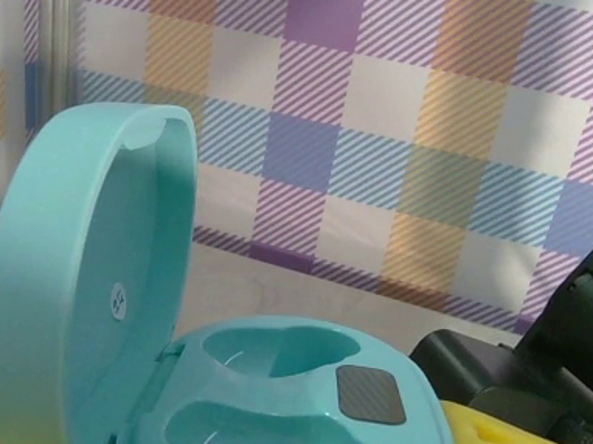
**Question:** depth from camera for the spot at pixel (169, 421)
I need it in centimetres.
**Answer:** Looks like 7.7 cm.

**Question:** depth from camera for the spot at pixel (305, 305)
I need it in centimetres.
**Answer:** Looks like 66.1 cm.

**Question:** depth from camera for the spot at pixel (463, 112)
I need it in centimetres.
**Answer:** Looks like 69.3 cm.

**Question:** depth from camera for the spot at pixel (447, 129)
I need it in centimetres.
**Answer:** Looks like 70.4 cm.

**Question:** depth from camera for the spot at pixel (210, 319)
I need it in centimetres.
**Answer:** Looks like 60.5 cm.

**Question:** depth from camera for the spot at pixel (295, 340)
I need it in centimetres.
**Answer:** Looks like 10.2 cm.

